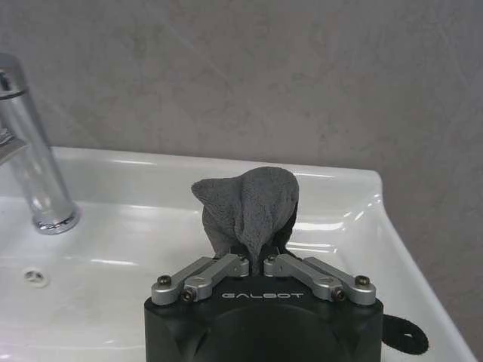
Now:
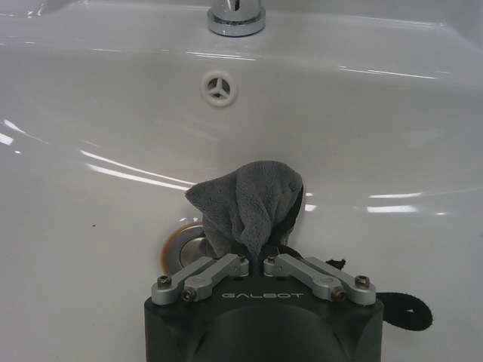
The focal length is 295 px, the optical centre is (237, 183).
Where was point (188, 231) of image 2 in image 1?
out of view
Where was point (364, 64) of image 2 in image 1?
[128, 259]
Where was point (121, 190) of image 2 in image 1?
out of view
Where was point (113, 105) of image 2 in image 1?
out of view
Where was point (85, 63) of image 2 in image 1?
out of view
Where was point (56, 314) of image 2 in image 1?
out of view
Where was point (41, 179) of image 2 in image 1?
out of view
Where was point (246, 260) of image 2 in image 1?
moved
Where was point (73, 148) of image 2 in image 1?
out of view
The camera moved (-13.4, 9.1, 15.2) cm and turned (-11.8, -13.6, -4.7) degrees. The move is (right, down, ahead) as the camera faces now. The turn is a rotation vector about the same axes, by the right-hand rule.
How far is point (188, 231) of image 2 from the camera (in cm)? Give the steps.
In image 1: out of view, so can't triangulate
Depth by eye: about 25.1 cm
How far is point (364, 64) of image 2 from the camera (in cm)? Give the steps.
In image 1: (128, 259)
Lens distortion: small
Without the rotation = (128, 259) rotated by (11.8, 13.6, 4.7) degrees = (202, 188)
Disparity in x = 202 - 364 = -162 px
Pixels from centre = 202 - 237 = -35 px
Depth = (focal length * move right - pixels from centre * move ahead) / disparity = (295 * (-13.4) - (-35) * 15.2) / (-162) = (-3953 - (-532)) / (-162) = -3421 / (-162) = 21.1 cm
